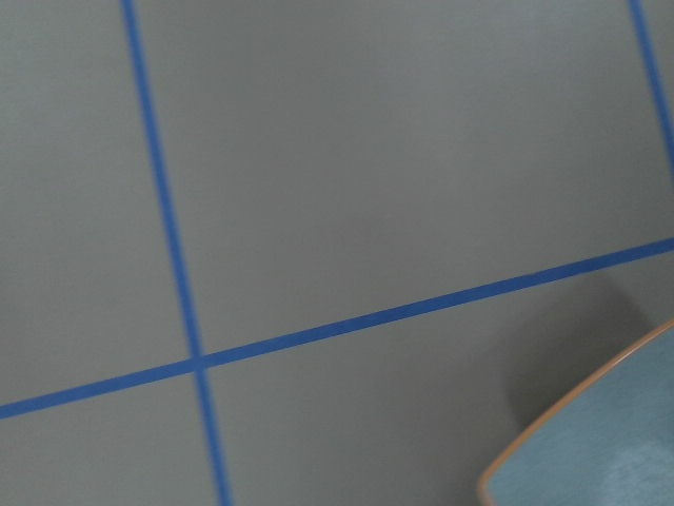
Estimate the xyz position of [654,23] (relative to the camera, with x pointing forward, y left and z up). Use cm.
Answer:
(39.8, -26.1, 19.0)

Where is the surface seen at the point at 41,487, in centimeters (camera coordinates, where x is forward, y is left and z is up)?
(37.1, 22.6, -17.8)

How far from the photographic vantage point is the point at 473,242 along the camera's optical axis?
387mm

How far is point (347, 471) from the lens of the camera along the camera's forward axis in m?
0.377

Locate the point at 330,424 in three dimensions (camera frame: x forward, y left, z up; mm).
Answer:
(379, 5, -131)

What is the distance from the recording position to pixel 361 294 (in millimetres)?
384

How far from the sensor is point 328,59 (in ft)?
1.285

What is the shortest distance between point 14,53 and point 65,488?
343mm

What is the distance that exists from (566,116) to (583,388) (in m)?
0.213

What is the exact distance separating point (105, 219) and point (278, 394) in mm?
192

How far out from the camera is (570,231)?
38.9 cm

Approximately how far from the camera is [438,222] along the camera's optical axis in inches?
15.26

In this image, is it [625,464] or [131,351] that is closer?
[625,464]

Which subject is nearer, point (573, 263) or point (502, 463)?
point (502, 463)

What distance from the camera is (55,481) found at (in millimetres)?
372

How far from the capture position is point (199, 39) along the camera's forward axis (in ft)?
1.281

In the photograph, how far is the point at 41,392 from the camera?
37.5 centimetres

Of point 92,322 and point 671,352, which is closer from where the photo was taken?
point 671,352

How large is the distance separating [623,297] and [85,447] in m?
0.436

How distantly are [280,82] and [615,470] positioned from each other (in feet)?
1.218

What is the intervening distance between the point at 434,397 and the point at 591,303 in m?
0.145
